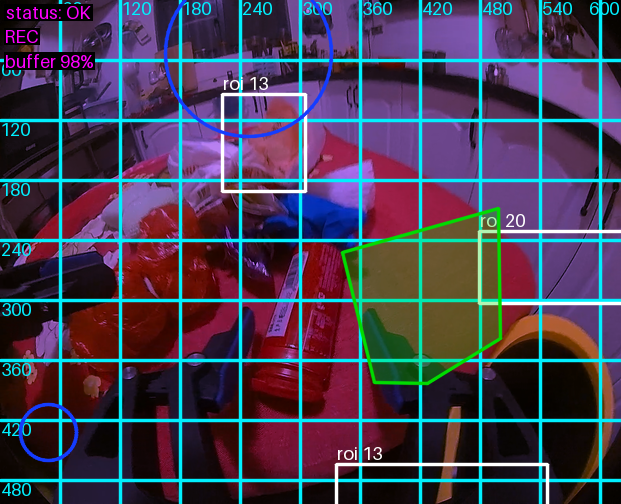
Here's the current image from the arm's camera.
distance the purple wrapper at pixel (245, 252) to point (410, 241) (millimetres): 127
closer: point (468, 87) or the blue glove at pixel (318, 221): blue glove at pixel (318, 221)
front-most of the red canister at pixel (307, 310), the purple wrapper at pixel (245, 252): red canister
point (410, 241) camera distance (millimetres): 180
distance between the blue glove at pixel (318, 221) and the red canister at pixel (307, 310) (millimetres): 62
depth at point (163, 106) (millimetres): 1054
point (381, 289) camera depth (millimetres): 149
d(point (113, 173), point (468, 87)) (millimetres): 1588
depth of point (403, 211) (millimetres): 210
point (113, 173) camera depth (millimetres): 911
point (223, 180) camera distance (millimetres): 198
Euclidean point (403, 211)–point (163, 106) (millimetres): 1567
